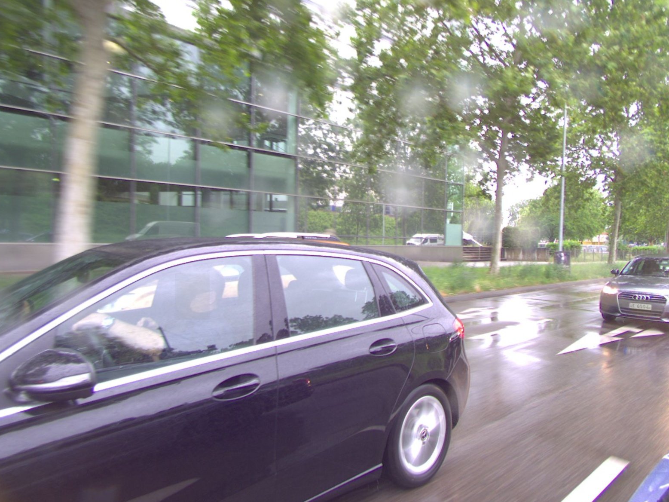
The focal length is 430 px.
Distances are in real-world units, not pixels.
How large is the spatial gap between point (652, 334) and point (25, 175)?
1815 centimetres

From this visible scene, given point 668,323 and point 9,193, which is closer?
point 668,323

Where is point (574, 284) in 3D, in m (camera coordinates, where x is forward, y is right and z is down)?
(17.07, 9.61, 1.30)

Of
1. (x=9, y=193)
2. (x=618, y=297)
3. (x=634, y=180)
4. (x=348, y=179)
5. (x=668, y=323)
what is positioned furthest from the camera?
(x=348, y=179)

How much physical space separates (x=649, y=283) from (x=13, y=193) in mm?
18156

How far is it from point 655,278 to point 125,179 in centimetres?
1686

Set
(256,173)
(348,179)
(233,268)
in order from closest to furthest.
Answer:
(233,268), (256,173), (348,179)

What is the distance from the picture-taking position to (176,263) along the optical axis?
1.96 metres

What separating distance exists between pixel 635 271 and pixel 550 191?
1983 centimetres

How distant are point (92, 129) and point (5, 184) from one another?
9.38m

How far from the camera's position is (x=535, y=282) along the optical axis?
15696mm

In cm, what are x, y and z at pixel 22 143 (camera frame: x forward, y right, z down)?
(1450, -1063, -353)

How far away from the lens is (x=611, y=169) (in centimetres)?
2617

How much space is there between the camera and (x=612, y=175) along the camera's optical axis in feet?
84.0

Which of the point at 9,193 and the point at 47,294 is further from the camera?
the point at 9,193

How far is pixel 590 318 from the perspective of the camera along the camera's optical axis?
9.00 meters

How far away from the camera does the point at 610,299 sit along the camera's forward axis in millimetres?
8679

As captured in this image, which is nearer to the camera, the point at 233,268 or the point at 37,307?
the point at 233,268

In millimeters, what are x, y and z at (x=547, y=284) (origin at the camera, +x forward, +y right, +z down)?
(15918, 7934, 1191)

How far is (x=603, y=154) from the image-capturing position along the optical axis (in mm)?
23593

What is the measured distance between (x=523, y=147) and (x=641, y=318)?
10.1 meters

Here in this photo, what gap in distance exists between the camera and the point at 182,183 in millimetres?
17981

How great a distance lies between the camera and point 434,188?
131 ft
